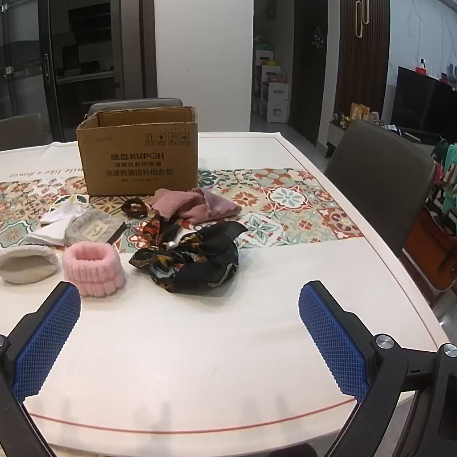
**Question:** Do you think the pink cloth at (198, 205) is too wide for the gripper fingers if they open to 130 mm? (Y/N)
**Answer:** N.

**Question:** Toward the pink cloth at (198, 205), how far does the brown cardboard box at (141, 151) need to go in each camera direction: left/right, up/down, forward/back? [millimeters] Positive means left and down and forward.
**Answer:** (-107, 102, -20)

